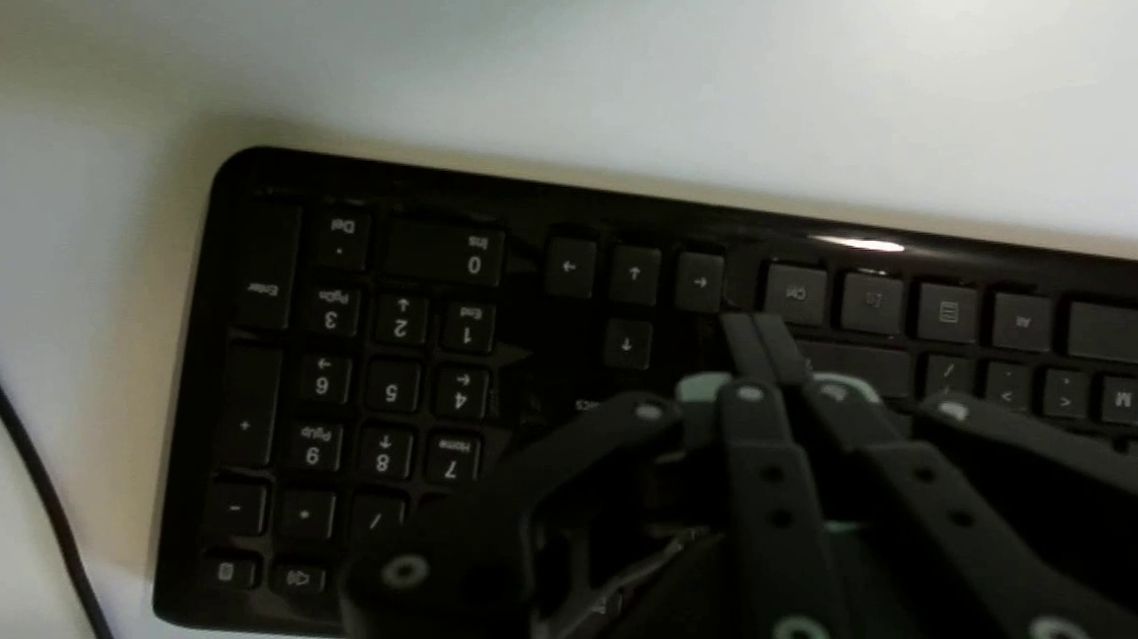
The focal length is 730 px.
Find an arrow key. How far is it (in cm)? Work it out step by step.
Location: (636, 276)
Opposite edges: (632, 302), (638, 247)
Size in pixels = √((638 - 632)² + (302 - 247)²) = 55 px
Actual size ≈ 1.6 cm
Distance = focal length · actual size / size in pixels = 730 · 1.6 / 55 = 21.2 cm
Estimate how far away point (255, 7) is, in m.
0.214
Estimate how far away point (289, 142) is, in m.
0.217
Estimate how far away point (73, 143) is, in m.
0.212
